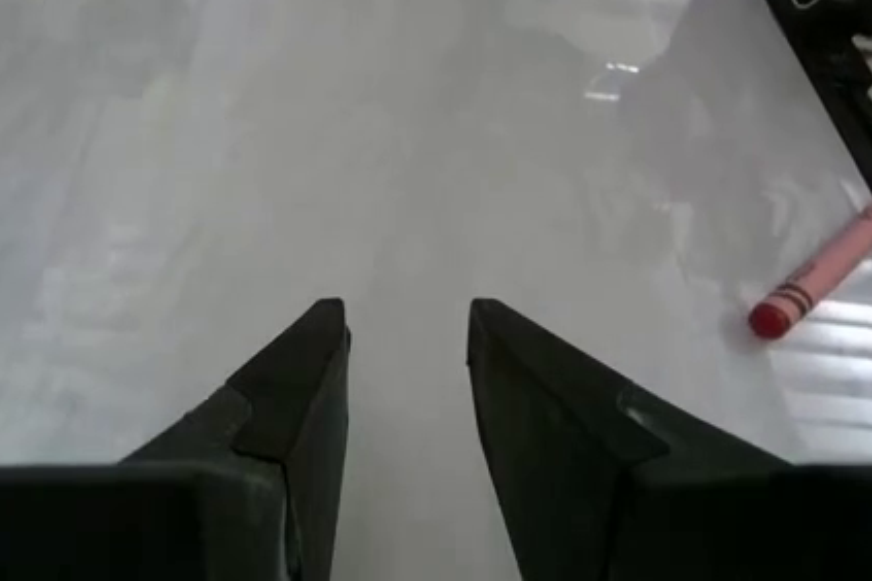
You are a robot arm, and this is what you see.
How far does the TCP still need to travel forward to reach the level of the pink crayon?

5 cm.

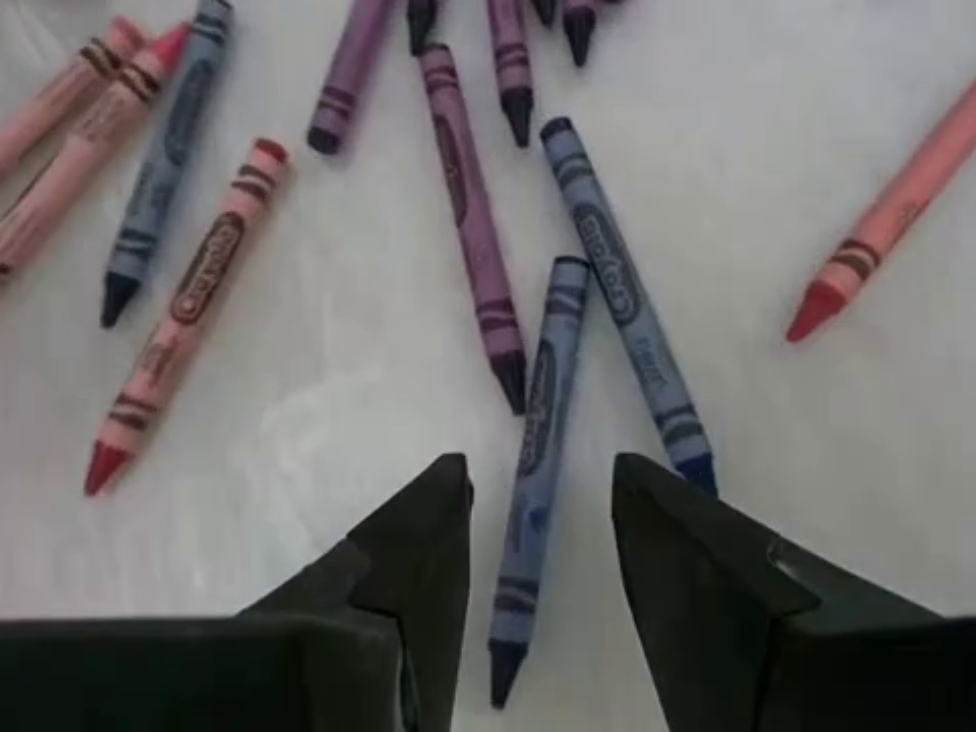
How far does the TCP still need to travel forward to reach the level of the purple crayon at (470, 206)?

5 cm.

